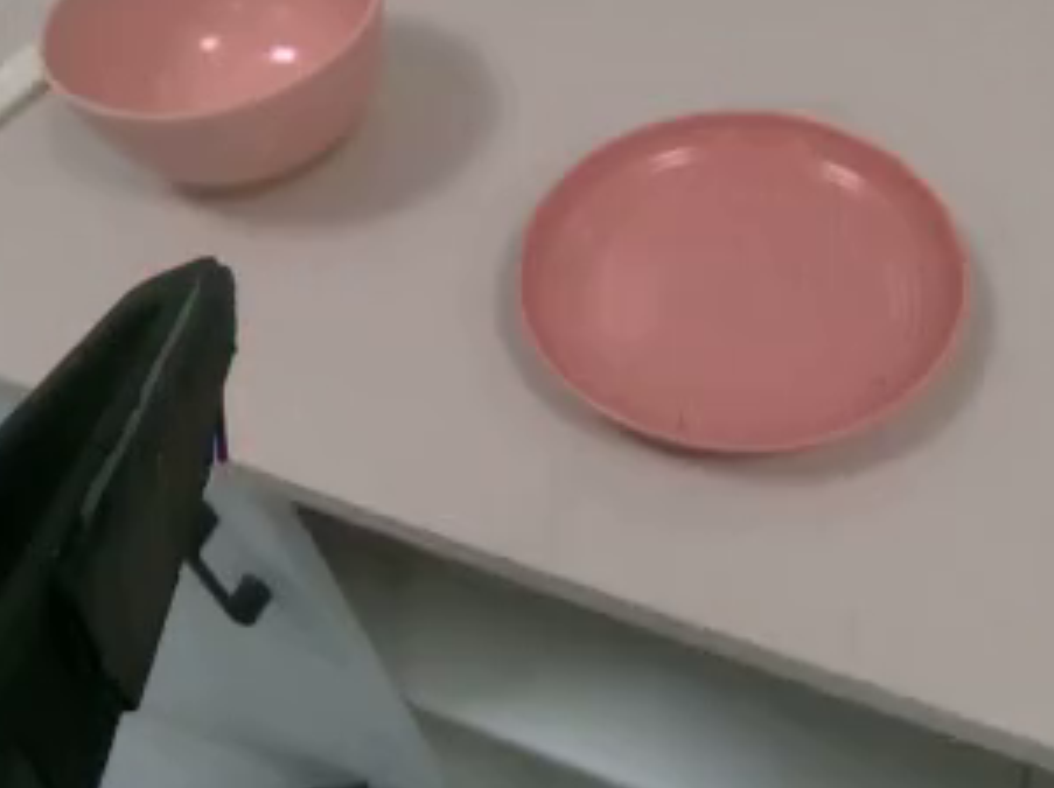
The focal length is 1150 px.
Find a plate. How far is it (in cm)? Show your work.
Pixel: (747, 278)
Opposite edges: (516, 283), (968, 283)
Size in pixels = 968 - 516 = 452 px
Physical size: about 17.1 cm
Depth = focal length * physical size / size in pixels = 1150 * 17.1 / 452 = 43.5 cm
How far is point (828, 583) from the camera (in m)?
0.370
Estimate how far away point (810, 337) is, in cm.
43.3
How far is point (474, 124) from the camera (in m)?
0.520
